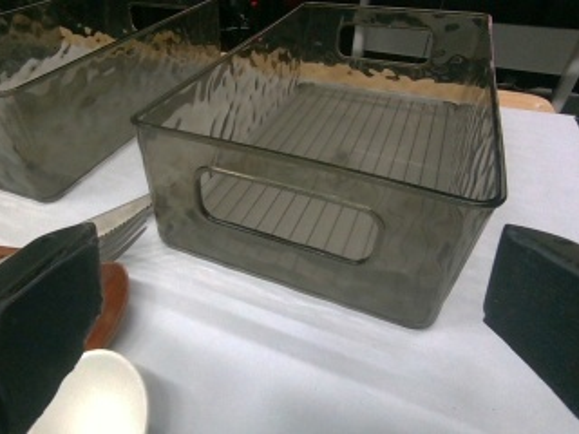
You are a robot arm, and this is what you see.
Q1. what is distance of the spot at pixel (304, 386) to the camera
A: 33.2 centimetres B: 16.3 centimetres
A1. B

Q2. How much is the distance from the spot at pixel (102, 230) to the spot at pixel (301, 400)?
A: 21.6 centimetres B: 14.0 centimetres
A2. B

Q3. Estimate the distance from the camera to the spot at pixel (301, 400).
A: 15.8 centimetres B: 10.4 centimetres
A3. A

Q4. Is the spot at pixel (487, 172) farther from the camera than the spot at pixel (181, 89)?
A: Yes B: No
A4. B

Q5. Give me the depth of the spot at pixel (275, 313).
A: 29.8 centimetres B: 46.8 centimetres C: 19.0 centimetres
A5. C

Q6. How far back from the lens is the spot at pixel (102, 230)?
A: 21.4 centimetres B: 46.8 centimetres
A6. A

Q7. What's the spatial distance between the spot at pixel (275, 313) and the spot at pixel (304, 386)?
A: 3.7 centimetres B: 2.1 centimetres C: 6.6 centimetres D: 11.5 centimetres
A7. A

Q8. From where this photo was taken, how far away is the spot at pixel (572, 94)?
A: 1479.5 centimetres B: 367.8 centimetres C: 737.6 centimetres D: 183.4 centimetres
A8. D

